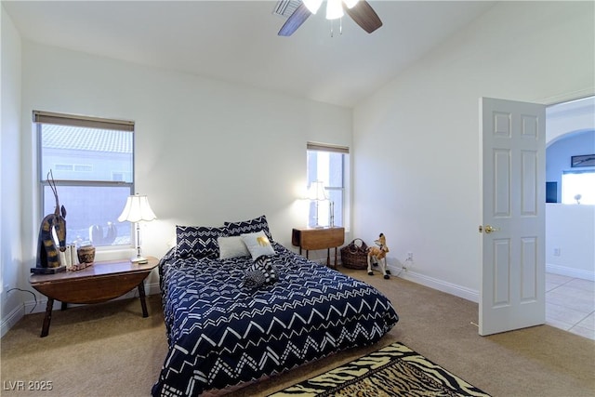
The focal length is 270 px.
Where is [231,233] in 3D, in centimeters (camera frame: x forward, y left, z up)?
(324, 80, -43)

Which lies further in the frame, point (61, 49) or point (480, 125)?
point (61, 49)

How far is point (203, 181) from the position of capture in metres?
3.52

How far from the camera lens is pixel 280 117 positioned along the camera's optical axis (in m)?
4.07

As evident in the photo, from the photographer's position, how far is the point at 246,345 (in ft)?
5.37

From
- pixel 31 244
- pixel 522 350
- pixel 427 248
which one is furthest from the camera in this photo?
pixel 427 248

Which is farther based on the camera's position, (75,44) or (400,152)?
(400,152)

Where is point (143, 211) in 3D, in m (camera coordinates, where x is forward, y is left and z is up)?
(2.88, 1.67, -0.14)

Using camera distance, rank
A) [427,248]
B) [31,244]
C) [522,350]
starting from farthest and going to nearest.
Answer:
[427,248] > [31,244] > [522,350]

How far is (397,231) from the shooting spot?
4012mm

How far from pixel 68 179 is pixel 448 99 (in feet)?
14.8

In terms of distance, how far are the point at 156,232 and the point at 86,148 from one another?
1193 mm

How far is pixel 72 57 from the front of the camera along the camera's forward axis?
9.23 ft

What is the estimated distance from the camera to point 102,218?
3025 millimetres

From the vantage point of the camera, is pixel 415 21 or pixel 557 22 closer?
pixel 557 22

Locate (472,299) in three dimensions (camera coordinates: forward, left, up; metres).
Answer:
(3.03, -2.00, -1.16)

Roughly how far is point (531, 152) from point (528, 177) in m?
0.23

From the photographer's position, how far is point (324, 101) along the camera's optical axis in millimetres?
4438

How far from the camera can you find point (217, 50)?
3035mm

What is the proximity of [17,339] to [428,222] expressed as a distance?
173 inches

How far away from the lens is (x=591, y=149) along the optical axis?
4.39 meters

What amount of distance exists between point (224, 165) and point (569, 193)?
5.77 m

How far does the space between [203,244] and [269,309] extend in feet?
5.03
